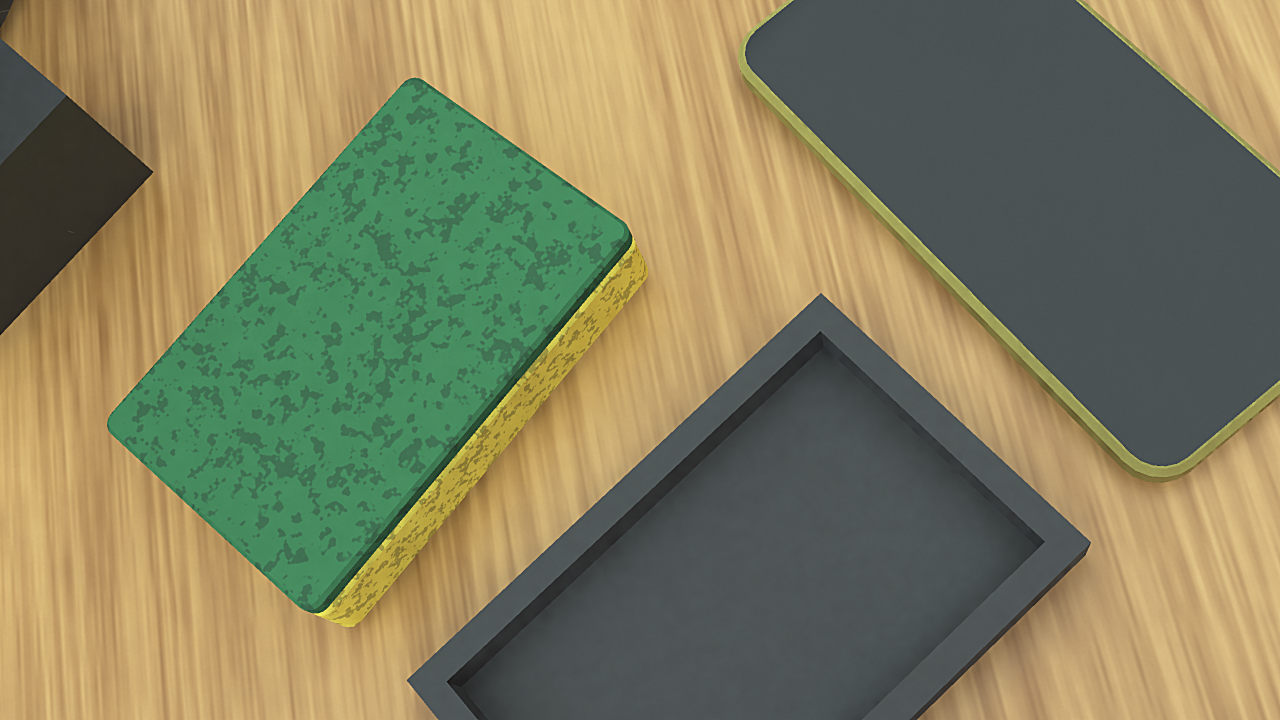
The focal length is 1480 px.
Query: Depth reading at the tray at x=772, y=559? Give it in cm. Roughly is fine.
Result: ~33 cm
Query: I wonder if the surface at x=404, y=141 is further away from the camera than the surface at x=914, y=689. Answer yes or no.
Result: yes
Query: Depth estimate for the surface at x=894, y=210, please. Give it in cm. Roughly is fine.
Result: ~35 cm
